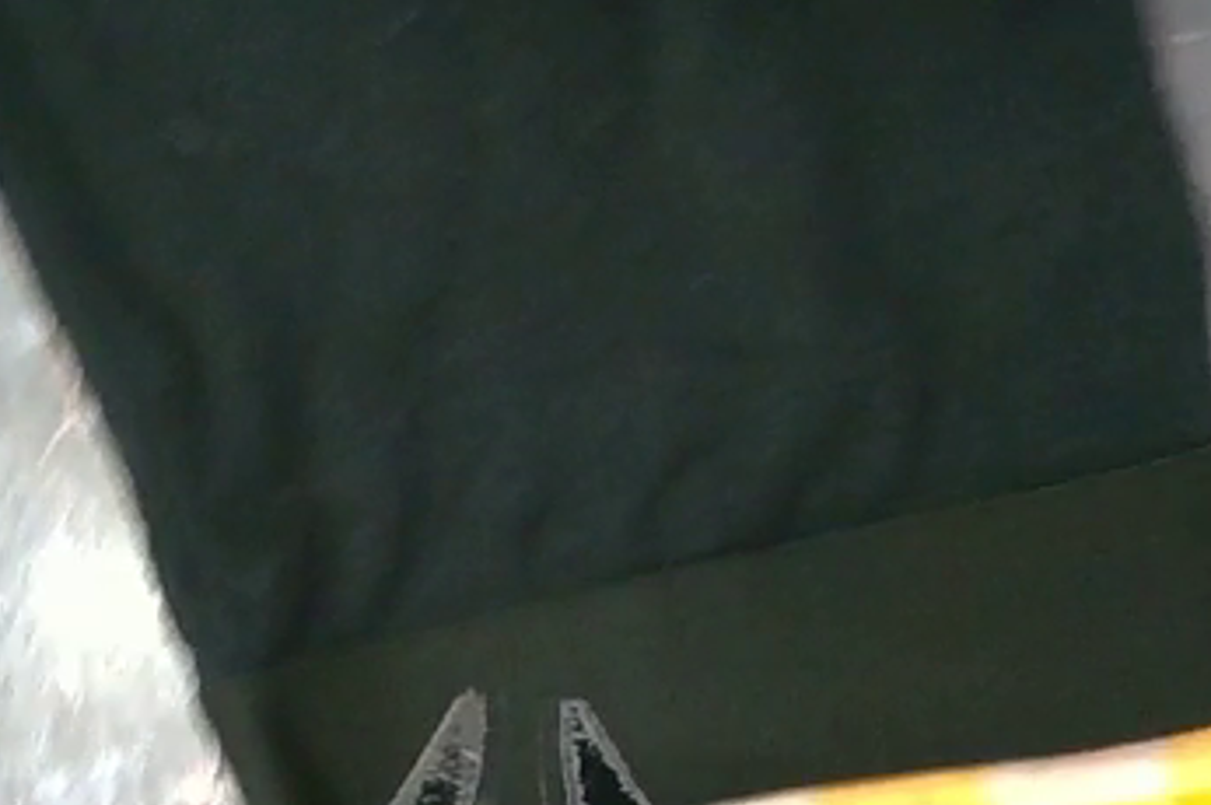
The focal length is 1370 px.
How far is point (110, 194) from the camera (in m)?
0.226
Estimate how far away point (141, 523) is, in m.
0.235
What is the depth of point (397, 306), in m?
0.219
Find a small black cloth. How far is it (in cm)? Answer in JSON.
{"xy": [586, 162], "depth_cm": 21.2}
